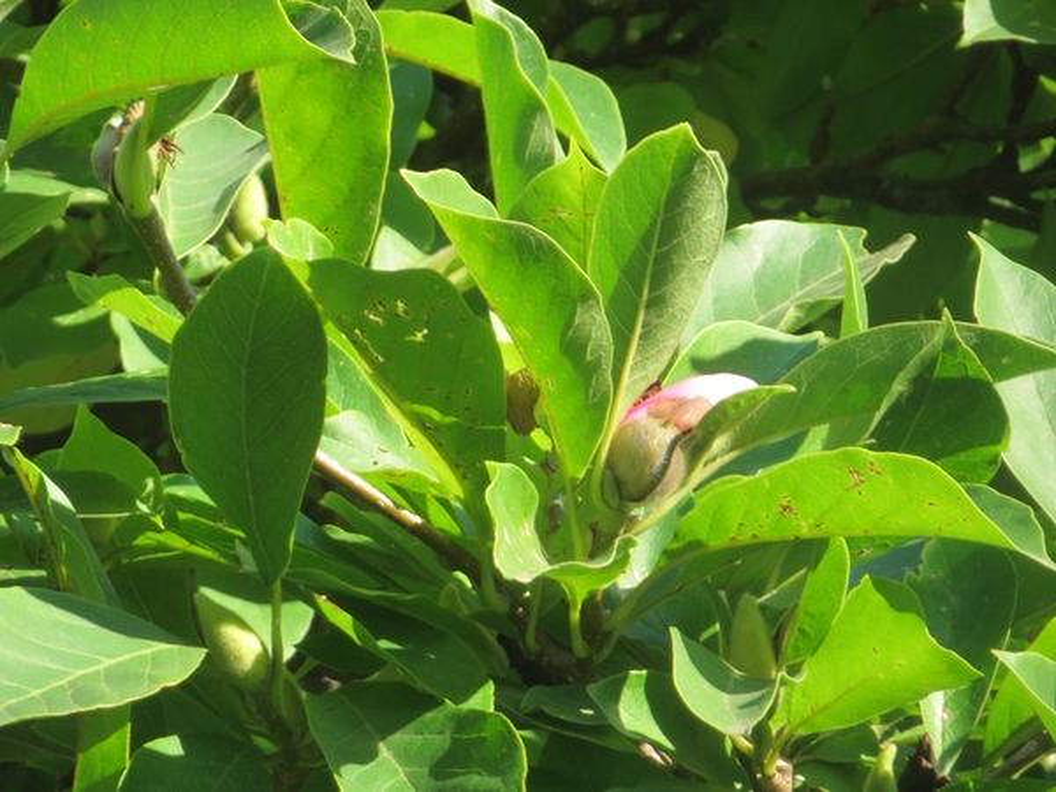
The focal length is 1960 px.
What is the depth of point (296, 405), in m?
0.639
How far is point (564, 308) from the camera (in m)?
0.611
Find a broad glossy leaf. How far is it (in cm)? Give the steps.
Position in the image: (842, 506)
Endpoints: (694, 506), (1035, 527)
Span in pixels = √((1035 - 694)² + (527 - 506)²) = 342 px
Real span ≈ 10.8 cm
Depth = focal length × real span / span in pixels = 1960 × 10.8 / 342 = 61.9 cm
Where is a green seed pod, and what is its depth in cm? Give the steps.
Position in the image: (136, 173)
Endpoints: (132, 122), (138, 217)
Span in pixels = √((138 - 132)² + (217 - 122)²) = 95 px
Real span ≈ 3.3 cm
Depth = focal length × real span / span in pixels = 1960 × 3.3 / 95 = 68.1 cm
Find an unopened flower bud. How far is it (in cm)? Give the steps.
Position in the image: (664, 435)
Endpoints: (618, 490), (717, 375)
Span in pixels = √((717 - 618)² + (490 - 375)²) = 152 px
Real span ≈ 4.9 cm
Depth = focal length × real span / span in pixels = 1960 × 4.9 / 152 = 63.2 cm
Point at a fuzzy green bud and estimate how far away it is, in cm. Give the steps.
Position in the image: (233, 645)
Endpoints: (196, 592), (263, 687)
Span in pixels = √((263 - 196)² + (687 - 592)²) = 116 px
Real span ≈ 4.0 cm
Depth = focal length × real span / span in pixels = 1960 × 4.0 / 116 = 67.6 cm
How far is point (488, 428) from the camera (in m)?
0.657
